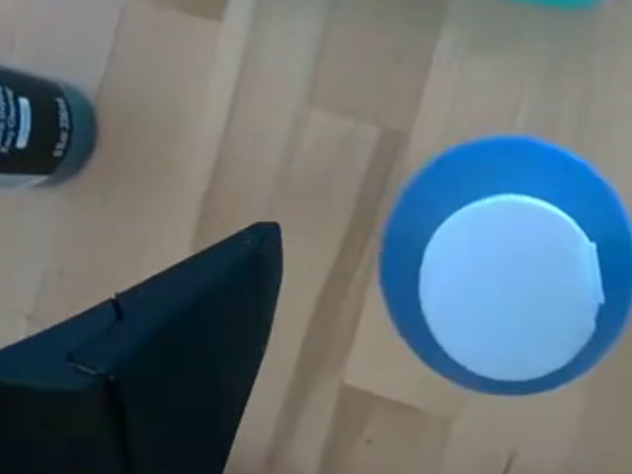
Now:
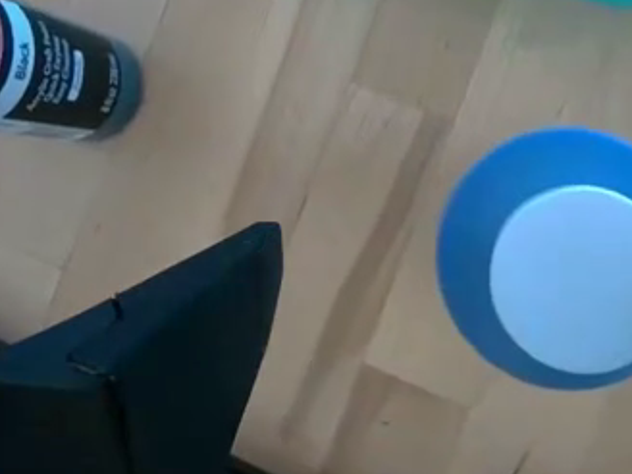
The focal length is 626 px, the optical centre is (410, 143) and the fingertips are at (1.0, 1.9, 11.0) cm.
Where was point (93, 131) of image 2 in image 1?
[47, 177]
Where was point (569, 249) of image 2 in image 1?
[494, 259]
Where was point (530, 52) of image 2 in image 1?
[479, 59]
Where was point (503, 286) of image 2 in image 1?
[436, 297]
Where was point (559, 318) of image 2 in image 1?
[490, 329]
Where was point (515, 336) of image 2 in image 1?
[449, 350]
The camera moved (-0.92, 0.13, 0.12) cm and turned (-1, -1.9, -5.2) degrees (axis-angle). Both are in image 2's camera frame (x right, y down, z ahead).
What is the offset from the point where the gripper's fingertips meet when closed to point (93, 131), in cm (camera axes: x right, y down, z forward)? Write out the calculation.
Match in image 1: (47, 177)
Lens distortion: small, but the point shifts too little to triangulate reliably
Depth by eye: about 25.9 cm
Right of the camera = (x - centre x) * depth / focal length = (93 - 410) * 25.9 / 626 = -13.1 cm
Down from the camera = (y - centre y) * depth / focal length = (131 - 143) * 25.9 / 626 = -0.5 cm
From the fingertips = (right, down, depth) - fingertips = (-13.1, -0.5, 25.9) - (1.0, 1.9, 11.0) = (-14.1, -2.4, 14.9) cm
Would the fingertips close on that exact spot? no
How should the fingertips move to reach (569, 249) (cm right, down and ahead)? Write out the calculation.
Match in image 1: (494, 259)
Lens distortion: small
Corrected for the turn = (494, 259) rotated by (1, 1.9, 5.2) degrees = (504, 256)
Disparity in x = 504 - 569 = -65 px
Pixels from centre = 504 - 410 = 94 px
Depth = (focal length * move right - pixels from centre * move ahead) / disparity = (626 * (-0.92) - 94 * 0.12) / (-65) = (-575.92 - 11.28) / (-65) = -587.2 / (-65) = 9.0 cm
Right of the camera = (x - centre x) * depth / focal length = (569 - 410) * 9.0 / 626 = 2.3 cm
Down from the camera = (y - centre y) * depth / focal length = (249 - 143) * 9.0 / 626 = 1.5 cm
From the fingertips = (right, down, depth) - fingertips = (2.3, 1.5, 9.0) - (1.0, 1.9, 11.0) = (1.3, -0.4, -2.0) cm
Would the fingertips close on that exact spot? yes
